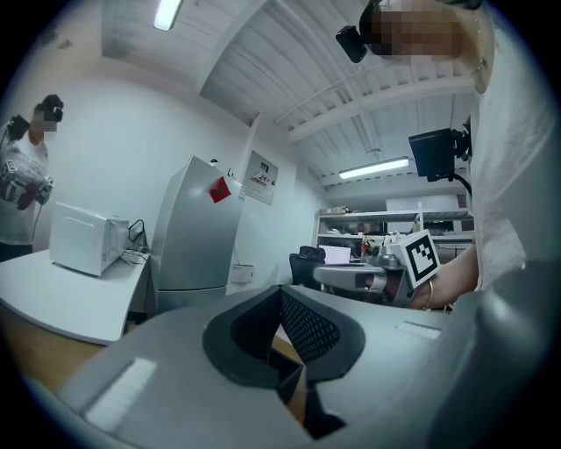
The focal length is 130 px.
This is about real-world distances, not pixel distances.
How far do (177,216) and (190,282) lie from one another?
0.433 m

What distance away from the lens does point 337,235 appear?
2.651 metres

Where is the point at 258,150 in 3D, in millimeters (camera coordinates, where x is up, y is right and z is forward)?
(963, -301, 1605)

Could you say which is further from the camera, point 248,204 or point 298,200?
point 298,200

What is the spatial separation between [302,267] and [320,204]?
2045mm

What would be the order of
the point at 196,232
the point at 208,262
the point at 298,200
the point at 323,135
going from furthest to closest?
the point at 298,200 > the point at 323,135 > the point at 208,262 > the point at 196,232

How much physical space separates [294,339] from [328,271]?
0.396 ft

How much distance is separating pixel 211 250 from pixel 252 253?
0.716 metres

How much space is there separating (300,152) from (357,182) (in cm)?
175.8

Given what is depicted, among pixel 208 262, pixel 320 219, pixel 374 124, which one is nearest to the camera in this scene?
pixel 208 262

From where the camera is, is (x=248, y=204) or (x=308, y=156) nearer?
(x=248, y=204)

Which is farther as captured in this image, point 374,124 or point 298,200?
point 298,200

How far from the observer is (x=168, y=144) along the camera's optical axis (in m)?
1.020

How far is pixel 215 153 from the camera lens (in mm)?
1398

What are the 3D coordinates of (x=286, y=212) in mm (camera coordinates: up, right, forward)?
(160, 78, 1979)

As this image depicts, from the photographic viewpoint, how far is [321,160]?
8.634ft

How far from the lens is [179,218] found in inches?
26.21

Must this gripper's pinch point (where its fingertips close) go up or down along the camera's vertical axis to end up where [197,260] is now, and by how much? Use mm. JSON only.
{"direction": "down", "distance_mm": 193}

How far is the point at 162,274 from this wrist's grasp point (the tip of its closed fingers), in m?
0.864

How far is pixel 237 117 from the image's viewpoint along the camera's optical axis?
158.9 cm

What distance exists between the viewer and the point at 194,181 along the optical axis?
2.374 ft

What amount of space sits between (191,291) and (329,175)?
11.358 feet

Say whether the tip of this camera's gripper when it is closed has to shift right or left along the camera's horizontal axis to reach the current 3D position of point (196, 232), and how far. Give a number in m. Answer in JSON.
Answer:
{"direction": "left", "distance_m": 0.546}

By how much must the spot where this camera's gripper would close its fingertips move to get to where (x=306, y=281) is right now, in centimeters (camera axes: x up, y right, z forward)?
(-69.9, 31.6, 148.5)

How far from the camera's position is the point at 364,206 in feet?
11.461

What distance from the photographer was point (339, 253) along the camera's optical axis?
2.123 m

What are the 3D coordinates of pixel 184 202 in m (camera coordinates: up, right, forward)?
(0.127, -0.578, 0.686)
